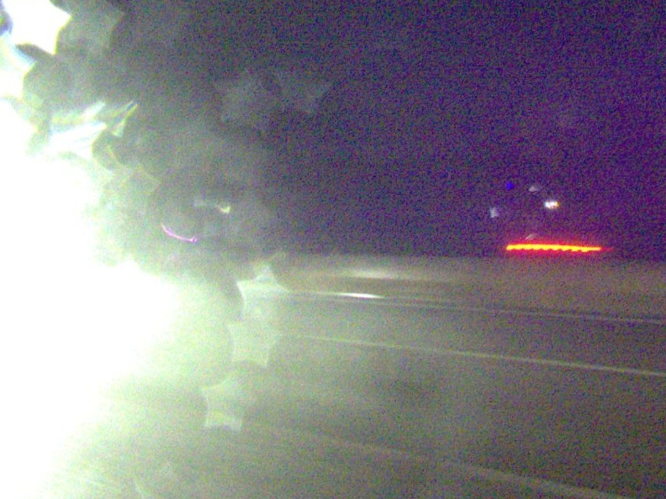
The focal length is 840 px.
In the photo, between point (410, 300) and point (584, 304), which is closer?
point (584, 304)

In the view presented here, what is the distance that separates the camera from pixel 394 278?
15.7m

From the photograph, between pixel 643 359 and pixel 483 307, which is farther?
pixel 483 307

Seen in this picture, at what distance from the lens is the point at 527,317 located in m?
13.5

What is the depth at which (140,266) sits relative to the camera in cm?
2008

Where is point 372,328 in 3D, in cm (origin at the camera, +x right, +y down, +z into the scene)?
(51, 103, 1149)

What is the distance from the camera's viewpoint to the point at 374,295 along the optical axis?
15663 mm

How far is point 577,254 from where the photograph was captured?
1631cm

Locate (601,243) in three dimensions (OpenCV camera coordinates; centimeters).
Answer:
(414, -10, 1322)

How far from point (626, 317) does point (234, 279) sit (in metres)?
8.42

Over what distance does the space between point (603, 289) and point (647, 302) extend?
71 centimetres

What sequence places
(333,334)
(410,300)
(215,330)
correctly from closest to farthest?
1. (333,334)
2. (215,330)
3. (410,300)

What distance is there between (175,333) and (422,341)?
3348mm

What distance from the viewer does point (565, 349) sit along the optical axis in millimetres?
9477

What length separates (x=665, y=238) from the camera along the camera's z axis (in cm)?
1273

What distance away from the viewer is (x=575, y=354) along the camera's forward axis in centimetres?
938

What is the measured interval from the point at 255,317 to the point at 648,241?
19.9ft

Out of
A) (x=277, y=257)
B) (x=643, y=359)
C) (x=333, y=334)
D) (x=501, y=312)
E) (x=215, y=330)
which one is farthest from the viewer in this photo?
(x=277, y=257)

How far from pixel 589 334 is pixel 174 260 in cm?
1115

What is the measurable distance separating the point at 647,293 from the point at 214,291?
8904 mm

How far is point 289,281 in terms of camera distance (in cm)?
1716

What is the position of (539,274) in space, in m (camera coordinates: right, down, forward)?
(3.36, 0.38, 13.96)

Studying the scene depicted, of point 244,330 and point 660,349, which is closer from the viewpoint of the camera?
point 660,349
